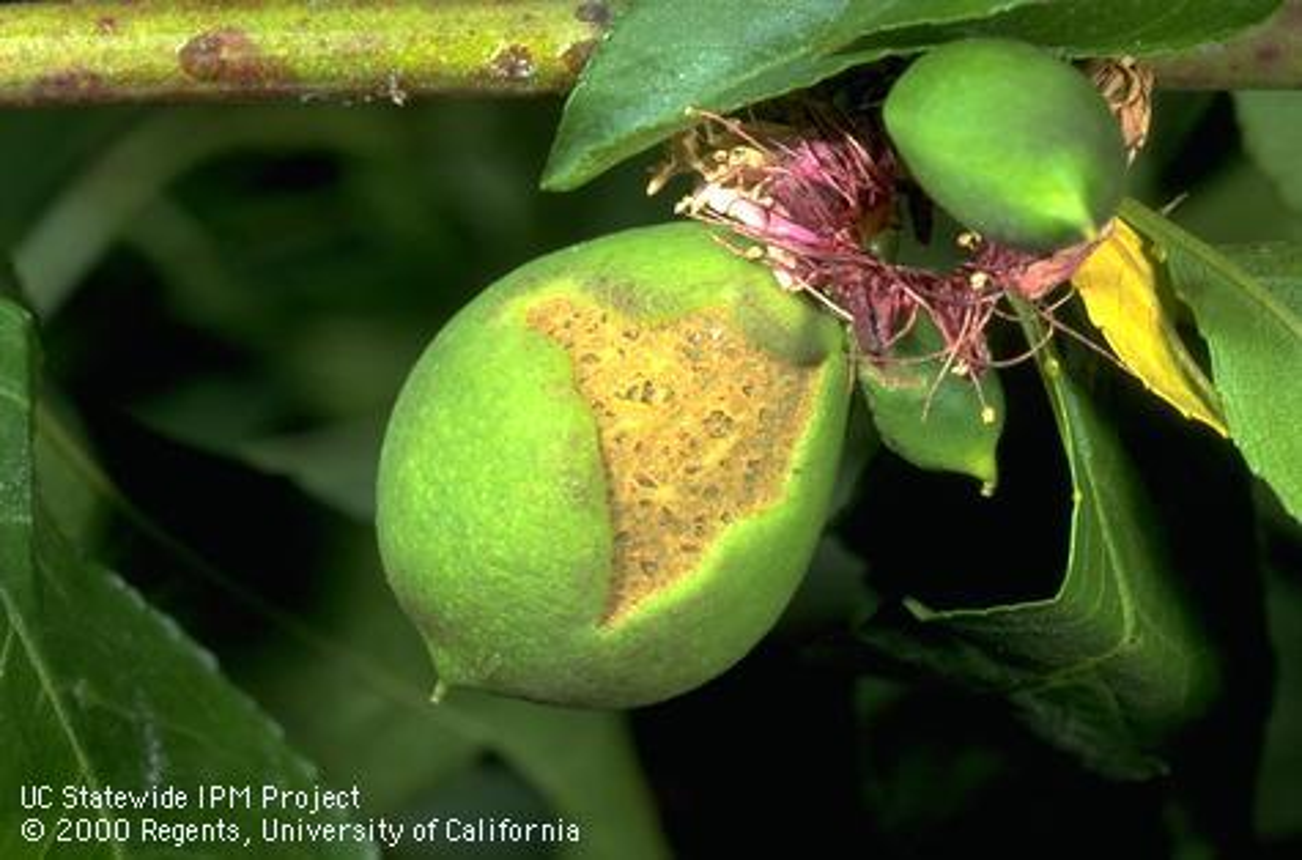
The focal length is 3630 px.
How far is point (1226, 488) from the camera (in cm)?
24.5
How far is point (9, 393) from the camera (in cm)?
21.5
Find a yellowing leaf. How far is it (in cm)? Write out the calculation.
Position in the image: (1144, 327)
Edges: (1097, 247), (1221, 434)
Size in pixels = sqrt((1221 - 1097)^2 + (434 - 247)^2) = 224 px
Real size ≈ 1.2 cm
Depth = focal length * real size / size in pixels = 3630 * 1.2 / 224 = 19.4 cm
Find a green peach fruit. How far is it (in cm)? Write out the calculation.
Position in the image: (609, 472)
Edges: (439, 680), (774, 280)
Size in pixels = sqrt((774 - 439)^2 + (680 - 280)^2) = 522 px
Real size ≈ 2.8 cm
Depth = focal length * real size / size in pixels = 3630 * 2.8 / 522 = 19.5 cm
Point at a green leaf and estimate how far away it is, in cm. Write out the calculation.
Position in the image: (1089, 628)
Edges: (1029, 321), (1089, 765)
Size in pixels = sqrt((1089 - 1029)^2 + (765 - 321)^2) = 448 px
Real size ≈ 2.7 cm
Depth = focal length * real size / size in pixels = 3630 * 2.7 / 448 = 21.9 cm
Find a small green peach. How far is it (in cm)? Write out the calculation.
Position in the image: (1010, 143)
Edges: (903, 75), (1114, 209)
Size in pixels = sqrt((1114 - 903)^2 + (209 - 75)^2) = 250 px
Real size ≈ 1.2 cm
Depth = focal length * real size / size in pixels = 3630 * 1.2 / 250 = 17.4 cm
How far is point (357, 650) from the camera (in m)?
0.29
